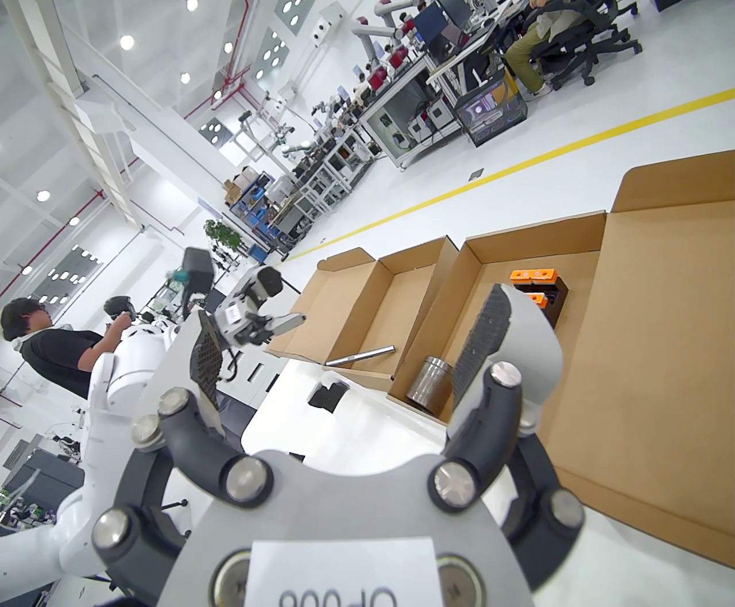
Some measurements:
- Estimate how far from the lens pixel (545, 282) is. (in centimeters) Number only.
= 36.1
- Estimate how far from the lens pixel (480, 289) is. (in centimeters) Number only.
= 49.1
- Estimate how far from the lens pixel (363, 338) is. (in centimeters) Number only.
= 65.3
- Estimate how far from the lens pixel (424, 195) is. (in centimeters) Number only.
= 272.1
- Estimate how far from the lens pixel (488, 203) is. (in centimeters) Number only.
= 189.4
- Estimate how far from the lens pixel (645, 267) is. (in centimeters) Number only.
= 26.1
